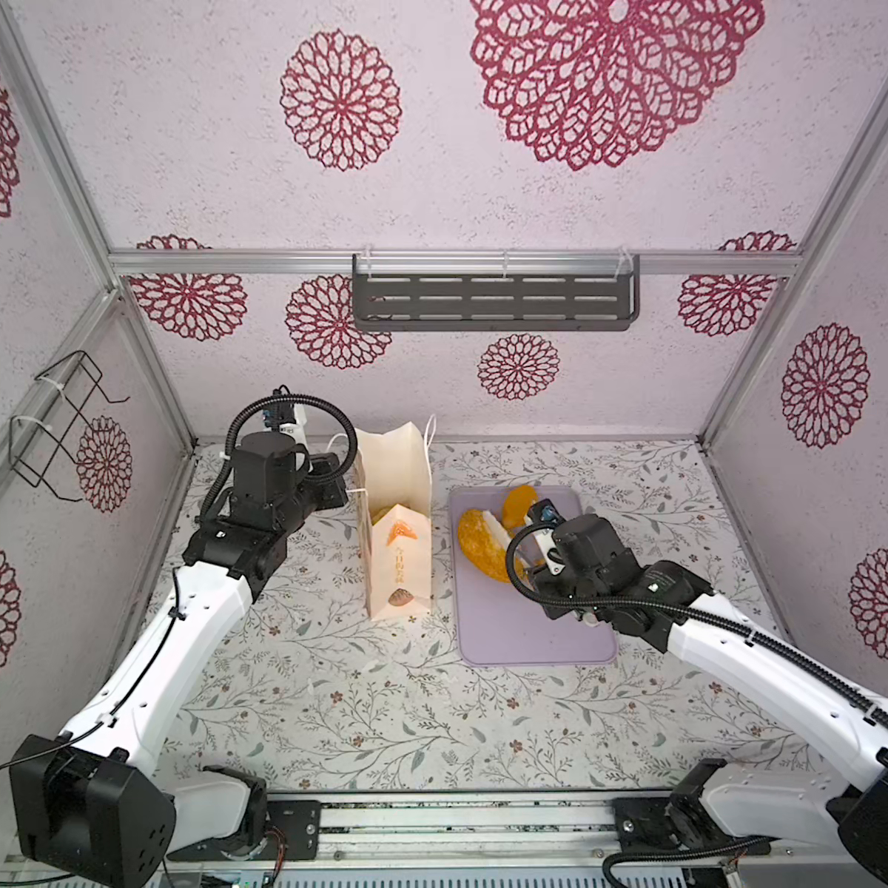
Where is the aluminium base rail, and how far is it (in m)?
(522, 830), 0.767 m
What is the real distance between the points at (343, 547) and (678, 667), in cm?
62.3
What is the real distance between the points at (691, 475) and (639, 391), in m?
0.211
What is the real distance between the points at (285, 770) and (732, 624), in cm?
64.1
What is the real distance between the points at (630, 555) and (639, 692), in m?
0.387
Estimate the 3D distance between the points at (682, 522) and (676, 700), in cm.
36.9
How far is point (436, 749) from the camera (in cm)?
82.7
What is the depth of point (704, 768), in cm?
68.3
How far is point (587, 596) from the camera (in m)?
0.634
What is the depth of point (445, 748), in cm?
82.9
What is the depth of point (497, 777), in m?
0.803
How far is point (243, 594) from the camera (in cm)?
52.6
